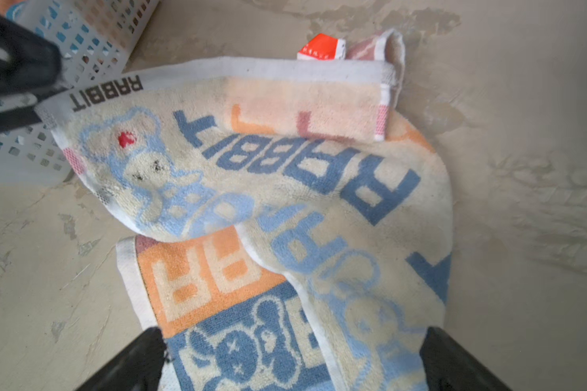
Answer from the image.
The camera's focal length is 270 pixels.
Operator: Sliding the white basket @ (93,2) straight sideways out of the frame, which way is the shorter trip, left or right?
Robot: left
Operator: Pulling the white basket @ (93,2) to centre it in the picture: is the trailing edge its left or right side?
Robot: left
